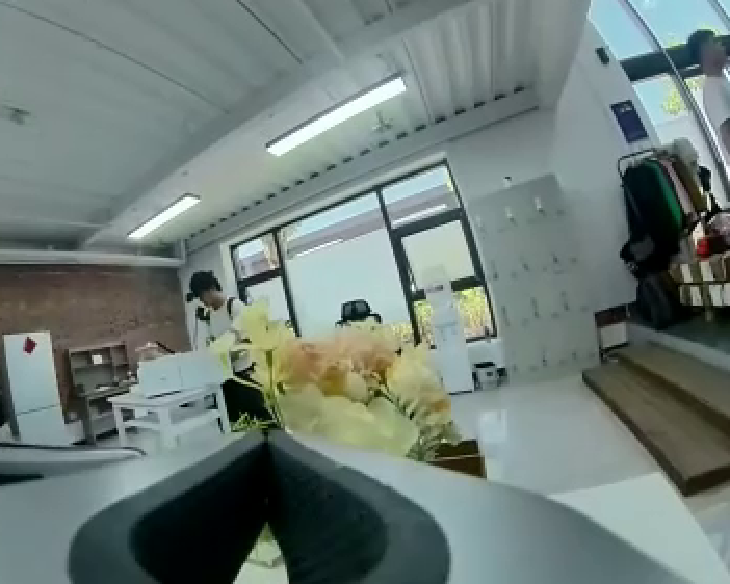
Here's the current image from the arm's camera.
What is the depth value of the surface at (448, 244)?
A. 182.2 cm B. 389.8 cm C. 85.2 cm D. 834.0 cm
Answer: B. 389.8 cm
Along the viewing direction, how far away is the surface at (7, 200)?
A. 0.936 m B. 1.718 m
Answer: B. 1.718 m
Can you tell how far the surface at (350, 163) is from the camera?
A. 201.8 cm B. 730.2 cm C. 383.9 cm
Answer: C. 383.9 cm
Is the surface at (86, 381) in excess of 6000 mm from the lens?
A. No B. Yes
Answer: A. No
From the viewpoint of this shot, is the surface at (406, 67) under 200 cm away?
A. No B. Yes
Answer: A. No
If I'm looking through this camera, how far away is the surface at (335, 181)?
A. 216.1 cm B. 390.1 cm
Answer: B. 390.1 cm
